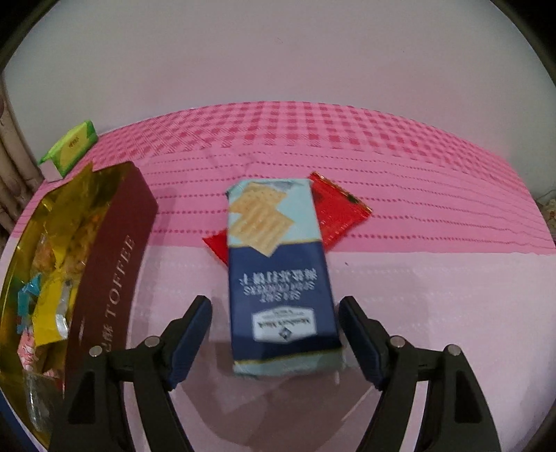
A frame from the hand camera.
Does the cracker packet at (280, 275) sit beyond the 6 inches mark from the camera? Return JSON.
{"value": false}
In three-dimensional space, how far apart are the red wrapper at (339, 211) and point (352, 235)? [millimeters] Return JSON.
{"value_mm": 21}
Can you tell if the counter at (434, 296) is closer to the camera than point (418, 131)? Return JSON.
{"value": true}
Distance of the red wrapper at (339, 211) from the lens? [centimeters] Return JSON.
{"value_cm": 15.1}
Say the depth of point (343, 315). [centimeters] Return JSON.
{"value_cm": 9.9}
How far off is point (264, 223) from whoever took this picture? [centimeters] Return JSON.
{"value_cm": 12.0}
